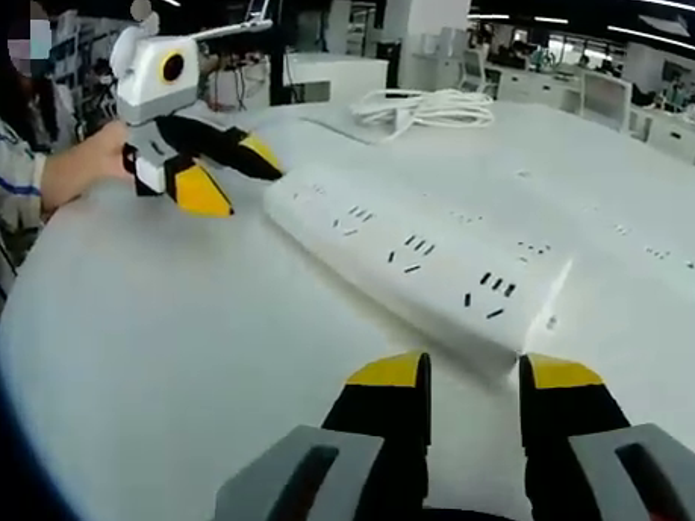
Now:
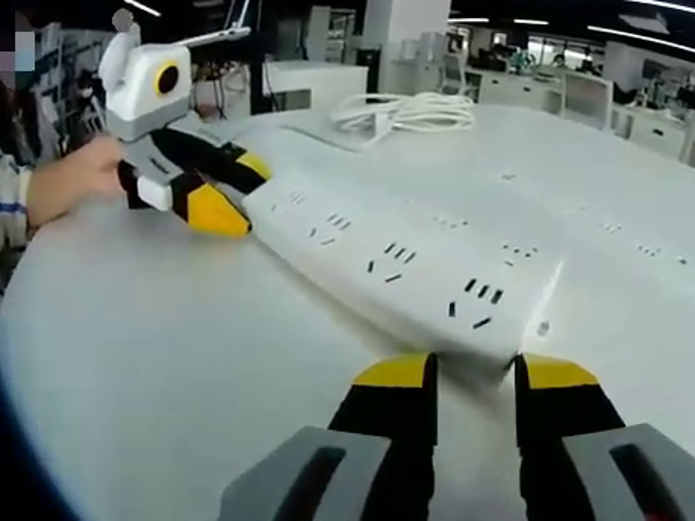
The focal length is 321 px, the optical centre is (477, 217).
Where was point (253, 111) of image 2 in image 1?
[272, 102]
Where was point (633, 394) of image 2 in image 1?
[638, 392]
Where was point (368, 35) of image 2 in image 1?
[389, 29]
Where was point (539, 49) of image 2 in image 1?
[559, 47]
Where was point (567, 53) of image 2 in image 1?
[587, 53]
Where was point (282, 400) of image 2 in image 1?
[300, 381]
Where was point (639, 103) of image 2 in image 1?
[658, 106]
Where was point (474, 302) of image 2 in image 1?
[488, 294]
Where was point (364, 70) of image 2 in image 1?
[384, 63]
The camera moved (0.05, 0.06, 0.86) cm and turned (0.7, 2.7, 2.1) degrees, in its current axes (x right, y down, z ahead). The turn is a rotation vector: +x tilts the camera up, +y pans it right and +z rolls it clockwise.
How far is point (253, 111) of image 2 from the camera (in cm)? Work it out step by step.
Same point in image 1: (272, 102)
Lens distortion: too large to triangulate
Depth ≈ 69.9 cm
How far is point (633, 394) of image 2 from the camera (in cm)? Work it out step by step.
Same point in image 1: (638, 392)
Lens distortion: too large to triangulate
Depth ≈ 12.6 cm
